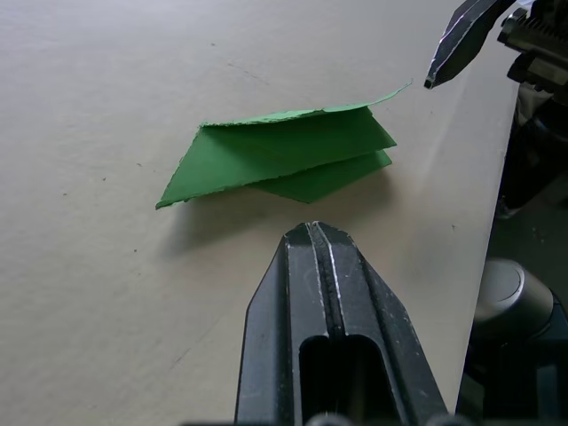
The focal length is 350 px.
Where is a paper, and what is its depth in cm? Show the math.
Position in the image: (300, 155)
Opposite edges: (276, 113), (292, 198)
Apparent size = sqrt((292 - 276)^2 + (198 - 113)^2) = 86 px
True size: about 4.3 cm
Distance from the camera = focal length * true size / apparent size = 350 * 4.3 / 86 = 17.5 cm
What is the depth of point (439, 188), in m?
0.219
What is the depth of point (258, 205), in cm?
16.9
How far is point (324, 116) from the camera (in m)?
0.196
